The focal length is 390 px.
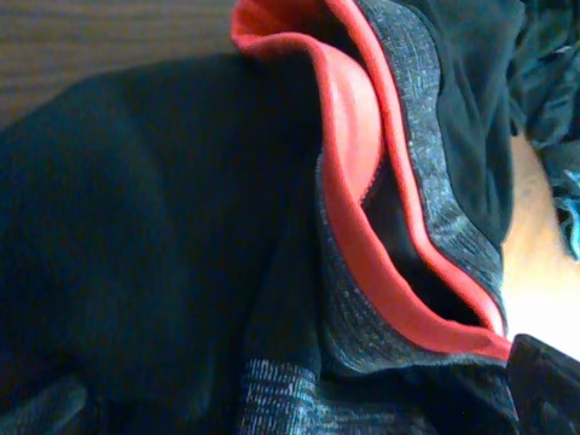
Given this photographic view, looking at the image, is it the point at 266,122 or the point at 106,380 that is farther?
the point at 266,122

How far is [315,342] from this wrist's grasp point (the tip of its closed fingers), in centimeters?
0.7

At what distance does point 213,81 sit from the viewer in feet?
0.377

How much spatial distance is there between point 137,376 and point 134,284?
20 millimetres

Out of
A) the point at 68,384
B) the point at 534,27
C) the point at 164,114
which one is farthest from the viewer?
the point at 534,27

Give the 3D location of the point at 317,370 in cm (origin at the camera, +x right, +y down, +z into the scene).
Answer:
(0.6, 3.5, 9.0)

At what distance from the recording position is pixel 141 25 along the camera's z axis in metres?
0.125

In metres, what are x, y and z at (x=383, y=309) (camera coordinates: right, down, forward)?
(0.021, 0.020, 0.086)

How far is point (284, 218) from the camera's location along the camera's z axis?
104 millimetres

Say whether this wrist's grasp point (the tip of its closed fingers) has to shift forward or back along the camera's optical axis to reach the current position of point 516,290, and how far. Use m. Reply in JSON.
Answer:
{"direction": "forward", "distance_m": 0.286}

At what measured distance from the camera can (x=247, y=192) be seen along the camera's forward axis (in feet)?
0.346

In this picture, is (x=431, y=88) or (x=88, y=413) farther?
(x=431, y=88)

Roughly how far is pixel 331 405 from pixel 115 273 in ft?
0.210

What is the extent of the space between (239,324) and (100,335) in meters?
0.029

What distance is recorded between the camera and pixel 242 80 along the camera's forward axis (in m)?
0.116

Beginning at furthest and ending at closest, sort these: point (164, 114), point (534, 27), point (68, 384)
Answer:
1. point (534, 27)
2. point (164, 114)
3. point (68, 384)

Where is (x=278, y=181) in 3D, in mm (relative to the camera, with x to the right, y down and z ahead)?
(-3, -10, 107)

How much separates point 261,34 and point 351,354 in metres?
0.098

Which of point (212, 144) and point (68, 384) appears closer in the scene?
point (68, 384)

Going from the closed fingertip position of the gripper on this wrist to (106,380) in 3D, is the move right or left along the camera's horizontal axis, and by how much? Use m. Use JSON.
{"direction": "left", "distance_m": 0.046}

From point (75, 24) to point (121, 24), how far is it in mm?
13

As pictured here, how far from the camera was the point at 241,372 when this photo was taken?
0.090m

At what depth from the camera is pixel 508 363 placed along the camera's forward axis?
92 millimetres

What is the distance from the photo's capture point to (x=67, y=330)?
85 mm

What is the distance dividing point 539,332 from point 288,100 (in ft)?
1.511

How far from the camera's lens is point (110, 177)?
0.301 feet

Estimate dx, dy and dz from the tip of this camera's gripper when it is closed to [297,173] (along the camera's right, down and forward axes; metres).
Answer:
(-0.004, -0.046, 0.012)
